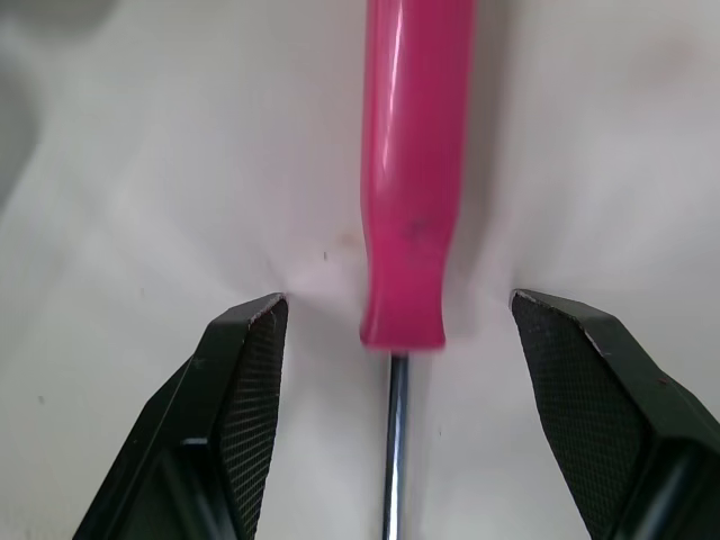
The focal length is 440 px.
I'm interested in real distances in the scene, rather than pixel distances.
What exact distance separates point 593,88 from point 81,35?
0.368 ft

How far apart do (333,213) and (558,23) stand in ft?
0.20

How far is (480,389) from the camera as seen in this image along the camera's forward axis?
0.10 metres

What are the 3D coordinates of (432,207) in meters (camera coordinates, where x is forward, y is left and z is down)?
(0.088, -0.014, -0.013)

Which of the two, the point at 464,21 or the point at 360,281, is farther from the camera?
the point at 360,281

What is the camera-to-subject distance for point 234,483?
63 millimetres

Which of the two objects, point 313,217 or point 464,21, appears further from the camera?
point 313,217

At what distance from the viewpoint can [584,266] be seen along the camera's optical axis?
100mm

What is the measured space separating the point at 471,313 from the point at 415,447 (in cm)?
3.6

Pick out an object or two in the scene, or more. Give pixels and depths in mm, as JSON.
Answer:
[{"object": "pink screwdriver", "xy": [415, 169], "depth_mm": 85}]

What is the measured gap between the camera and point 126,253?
0.10 m

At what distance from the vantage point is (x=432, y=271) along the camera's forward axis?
0.09m

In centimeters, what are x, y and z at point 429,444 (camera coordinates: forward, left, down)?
(10.8, -1.6, 4.3)

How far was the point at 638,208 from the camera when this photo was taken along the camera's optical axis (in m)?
0.10

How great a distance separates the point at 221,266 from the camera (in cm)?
10.4

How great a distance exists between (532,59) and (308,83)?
0.05 m

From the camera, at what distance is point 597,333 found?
71 mm
